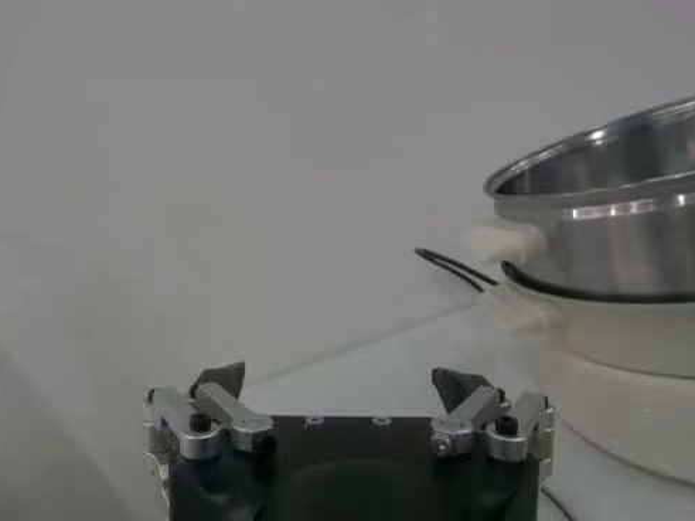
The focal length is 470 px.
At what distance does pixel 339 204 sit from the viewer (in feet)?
2.18

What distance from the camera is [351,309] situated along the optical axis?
71.1 cm

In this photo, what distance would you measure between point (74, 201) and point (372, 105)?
0.42 m

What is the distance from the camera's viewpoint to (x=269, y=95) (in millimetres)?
614

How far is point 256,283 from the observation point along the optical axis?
2.203 feet

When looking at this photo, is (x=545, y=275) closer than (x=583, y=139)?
Yes

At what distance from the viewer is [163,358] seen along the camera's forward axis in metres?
0.67

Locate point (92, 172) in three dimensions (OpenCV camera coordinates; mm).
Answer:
(-339, -117, 594)

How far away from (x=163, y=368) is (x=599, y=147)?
24.63 inches

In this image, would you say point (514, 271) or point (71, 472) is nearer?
point (514, 271)

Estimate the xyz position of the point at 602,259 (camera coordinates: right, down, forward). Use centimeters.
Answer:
(16.3, 0.0, 30.9)

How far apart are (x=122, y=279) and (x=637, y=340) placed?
598 millimetres

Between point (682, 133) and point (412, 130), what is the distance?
0.999 feet

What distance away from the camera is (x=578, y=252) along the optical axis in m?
0.32

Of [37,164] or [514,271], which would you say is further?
[37,164]

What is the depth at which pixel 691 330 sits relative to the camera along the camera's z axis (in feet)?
0.96

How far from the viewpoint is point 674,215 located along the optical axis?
0.895 ft

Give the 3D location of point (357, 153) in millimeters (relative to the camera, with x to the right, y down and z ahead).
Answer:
(13, -148, 652)

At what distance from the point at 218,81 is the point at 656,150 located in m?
0.51

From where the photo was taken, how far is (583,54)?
0.67 metres

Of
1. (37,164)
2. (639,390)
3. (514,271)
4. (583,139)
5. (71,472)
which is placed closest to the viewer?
(639,390)

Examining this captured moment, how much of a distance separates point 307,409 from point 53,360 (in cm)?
38.0

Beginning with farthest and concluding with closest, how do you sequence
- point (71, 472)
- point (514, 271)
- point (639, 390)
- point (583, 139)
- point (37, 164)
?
point (71, 472) → point (37, 164) → point (583, 139) → point (514, 271) → point (639, 390)
